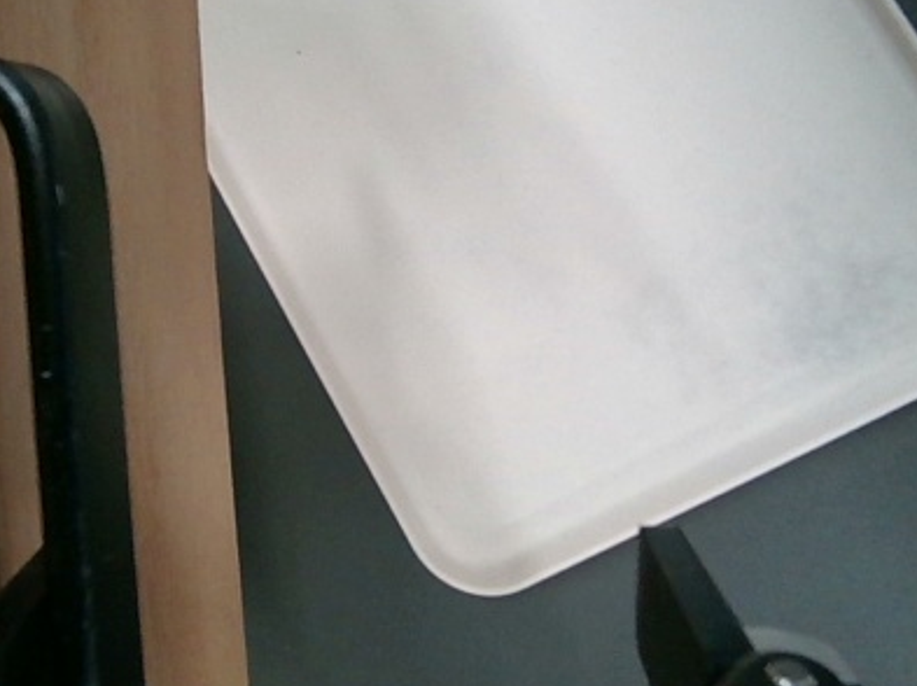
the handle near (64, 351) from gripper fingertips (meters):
0.063
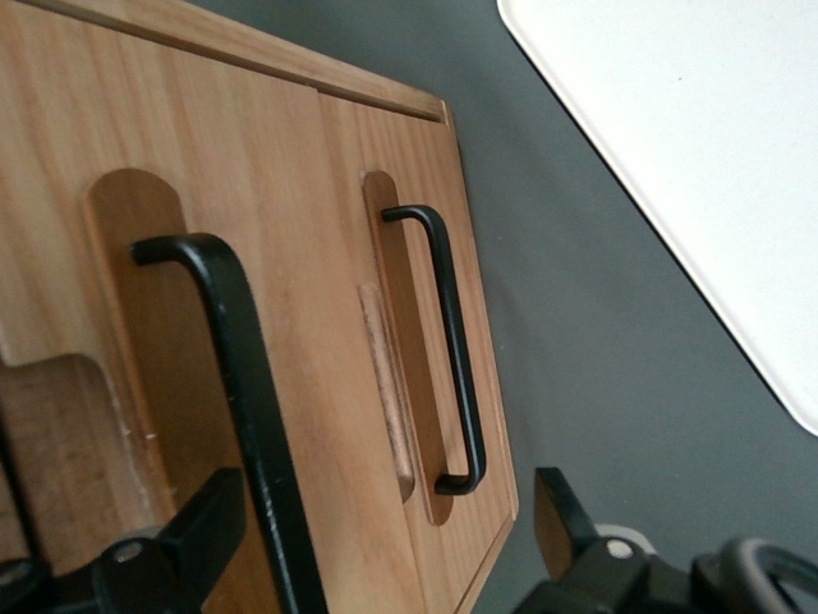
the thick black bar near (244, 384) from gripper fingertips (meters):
0.053
